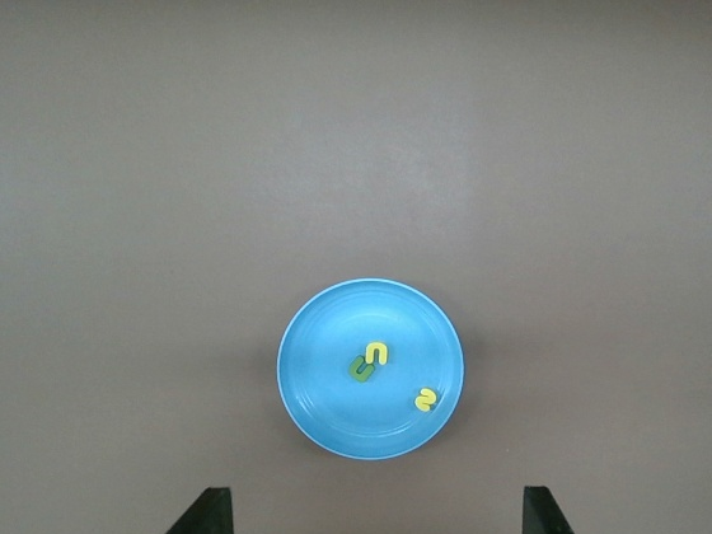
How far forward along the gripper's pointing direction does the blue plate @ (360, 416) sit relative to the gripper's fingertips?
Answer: 38.0 centimetres
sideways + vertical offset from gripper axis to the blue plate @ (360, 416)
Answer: left by 4.7 centimetres; down by 8.9 centimetres
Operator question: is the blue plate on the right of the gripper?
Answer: no
